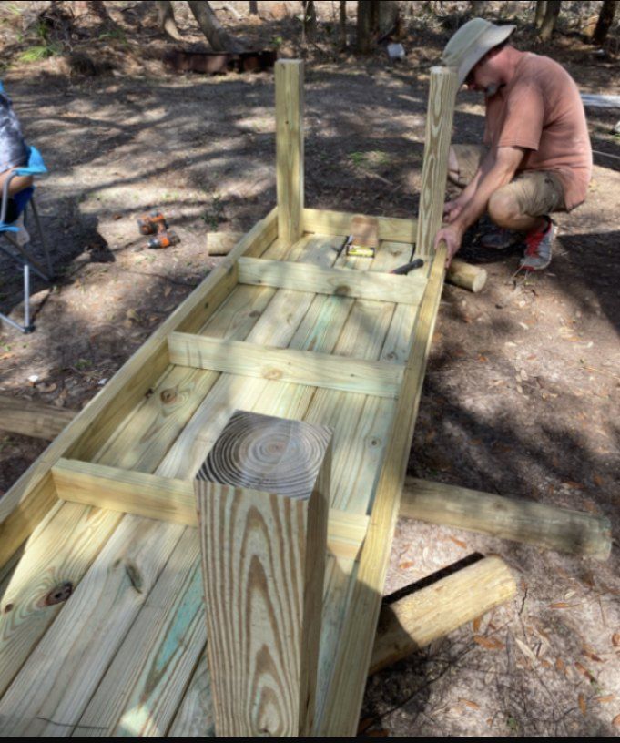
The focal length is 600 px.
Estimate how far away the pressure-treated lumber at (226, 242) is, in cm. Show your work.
Edges: (206, 236), (243, 236)
Physical size ≈ 30.6 cm
Size in the image = 243 - 206 = 37 px
Depth = focal length * physical size / size in the image = 600 * 30.6 / 37 = 496.2 cm
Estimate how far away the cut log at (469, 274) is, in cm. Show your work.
Edges: (447, 268), (486, 283)
Physical size ≈ 31.1 cm
Size in the image = sqrt((486 - 447)^2 + (283 - 268)^2) = 42 px
Depth = focal length * physical size / size in the image = 600 * 31.1 / 42 = 444.3 cm
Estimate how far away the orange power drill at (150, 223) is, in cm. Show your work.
Edges: (138, 226), (166, 220)
Physical size ≈ 26.2 cm
Size in the image = sqrt((166 - 138)^2 + (226 - 220)^2) = 29 px
Depth = focal length * physical size / size in the image = 600 * 26.2 / 29 = 542.1 cm
